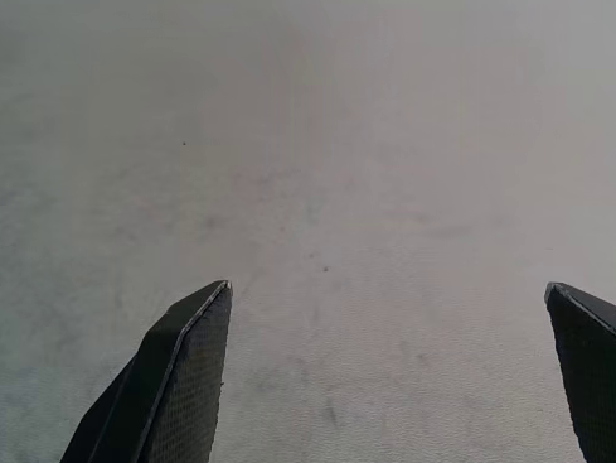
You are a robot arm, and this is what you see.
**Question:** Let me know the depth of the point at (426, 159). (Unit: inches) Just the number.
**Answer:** 8.4

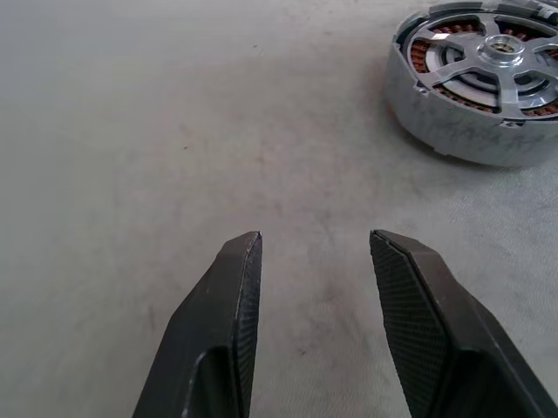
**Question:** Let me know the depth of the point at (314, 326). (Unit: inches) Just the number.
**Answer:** 4.2

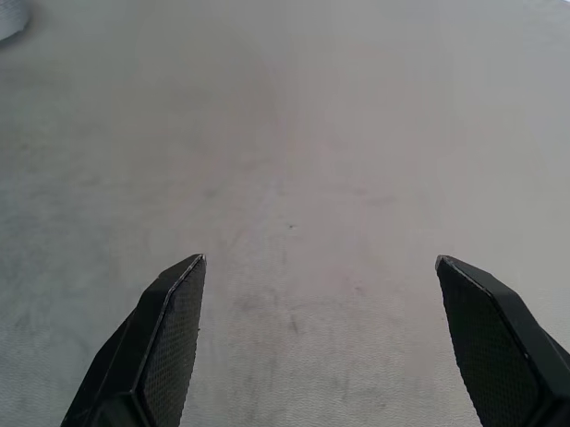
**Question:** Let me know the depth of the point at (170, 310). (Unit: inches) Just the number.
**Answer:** 3.0

